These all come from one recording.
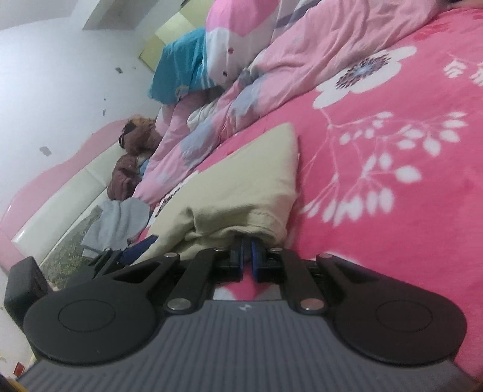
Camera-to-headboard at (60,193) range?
Depth: 36 inches.
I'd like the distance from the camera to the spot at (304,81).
The spot at (304,81) sits about 19 inches away.
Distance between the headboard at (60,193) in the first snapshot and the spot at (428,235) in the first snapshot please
Approximately 54 inches.
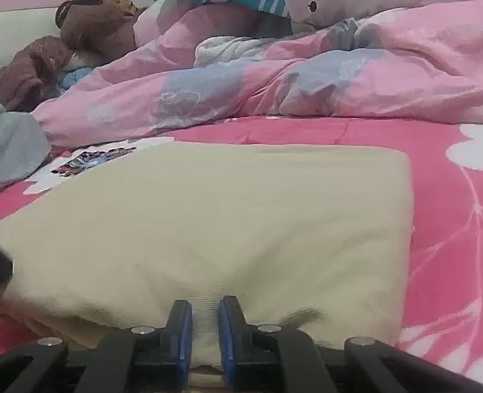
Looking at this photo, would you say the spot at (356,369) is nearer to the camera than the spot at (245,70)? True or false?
true
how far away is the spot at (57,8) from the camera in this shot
Looks like 52 inches.
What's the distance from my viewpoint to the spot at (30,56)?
Its depth is about 39 inches.
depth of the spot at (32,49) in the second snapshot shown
Around 40 inches.
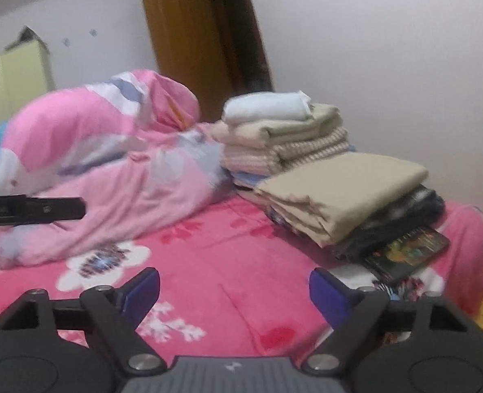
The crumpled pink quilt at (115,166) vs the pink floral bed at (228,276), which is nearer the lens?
the pink floral bed
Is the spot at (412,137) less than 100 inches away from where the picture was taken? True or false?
true
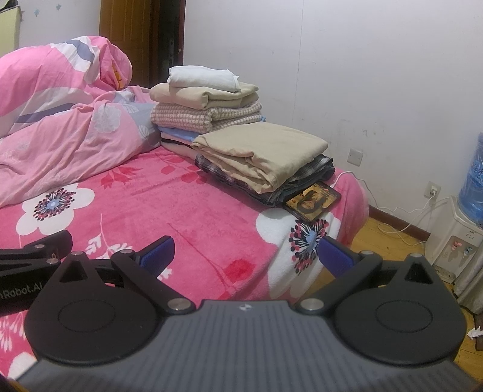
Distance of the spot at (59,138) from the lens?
It's 19 inches away.
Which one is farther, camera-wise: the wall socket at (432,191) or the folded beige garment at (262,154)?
The wall socket is the farther one.
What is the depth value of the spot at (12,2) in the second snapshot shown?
That's 46 inches.
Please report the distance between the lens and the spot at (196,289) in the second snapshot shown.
Looks like 6 inches.
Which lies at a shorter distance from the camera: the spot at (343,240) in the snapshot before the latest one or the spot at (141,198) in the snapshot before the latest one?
Looks like the spot at (343,240) in the snapshot before the latest one.
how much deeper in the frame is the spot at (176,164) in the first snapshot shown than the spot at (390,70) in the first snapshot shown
The spot at (176,164) in the first snapshot shown is 19 inches farther back.
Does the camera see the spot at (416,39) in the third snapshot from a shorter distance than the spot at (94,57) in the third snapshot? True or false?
true
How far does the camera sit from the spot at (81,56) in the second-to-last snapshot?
Its depth is about 91 inches.
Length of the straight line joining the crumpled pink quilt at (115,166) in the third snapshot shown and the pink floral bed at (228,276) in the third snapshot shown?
~21 inches
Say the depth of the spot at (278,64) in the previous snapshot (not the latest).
Roughly 81 inches from the viewpoint.
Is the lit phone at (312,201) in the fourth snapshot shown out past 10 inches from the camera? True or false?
true
